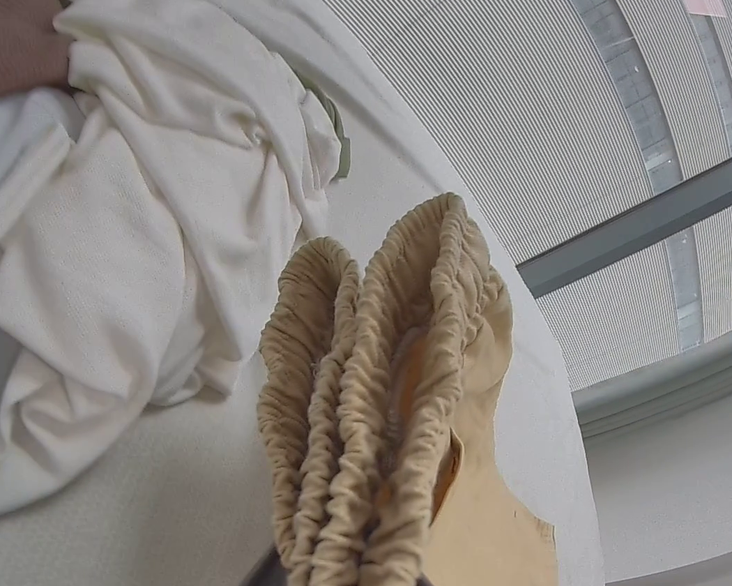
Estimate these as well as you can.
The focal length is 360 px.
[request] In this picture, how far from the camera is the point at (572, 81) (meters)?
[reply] 0.997 m
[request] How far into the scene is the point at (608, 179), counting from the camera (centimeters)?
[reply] 118.0 cm
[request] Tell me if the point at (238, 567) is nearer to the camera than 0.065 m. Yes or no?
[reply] No
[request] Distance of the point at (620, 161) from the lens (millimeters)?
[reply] 1133 mm
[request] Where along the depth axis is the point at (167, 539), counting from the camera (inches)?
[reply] 3.6 in
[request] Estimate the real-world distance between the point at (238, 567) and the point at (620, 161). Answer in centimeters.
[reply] 151.7 cm
